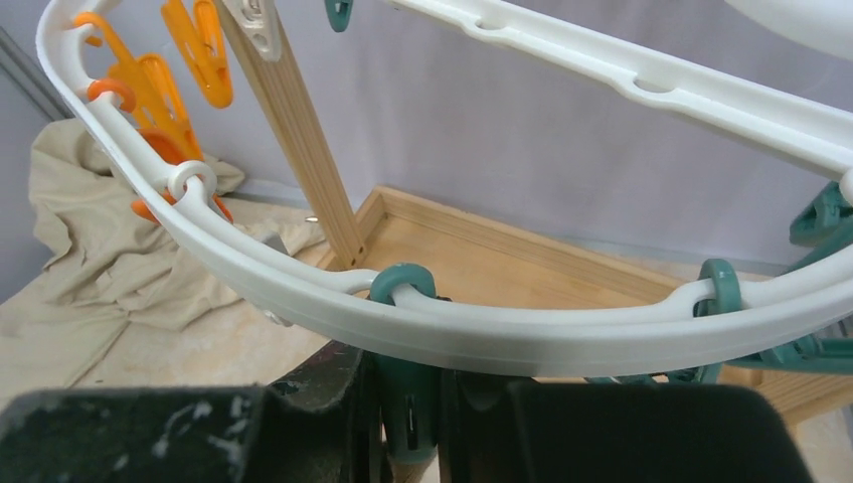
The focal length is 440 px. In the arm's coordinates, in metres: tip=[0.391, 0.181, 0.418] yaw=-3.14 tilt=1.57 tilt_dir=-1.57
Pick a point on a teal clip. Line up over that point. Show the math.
Teal clip: pixel (404, 287)
Spot straight below the gripper: below the picture
Gap right in the picture ≈ 0.002 m
Gap up in the picture ≈ -0.027 m, after correcting for the viewing angle (in raw pixels, the point is above the landing spot)
Picture right, in the arm's axes = (cos(yaw), sin(yaw)) = (cos(-3.14), sin(-3.14)) = (-1.000, -0.002)
Picture up, in the arm's axes = (-sin(yaw), cos(yaw)) = (0.002, -1.000)
Move = gap right × picture right + gap up × picture up = 0.002 × (-1.000, -0.002) + (-0.027) × (0.002, -1.000) = (-0.002, 0.027) m
New position = tip + move = (0.391, 0.181) + (-0.002, 0.027) = (0.389, 0.208) m
Length of the move = √((-0.002)² + 0.027²) = 0.027 m
Lined up before the move (within 0.02 m)? 0.027 ≥ 0.02, so no
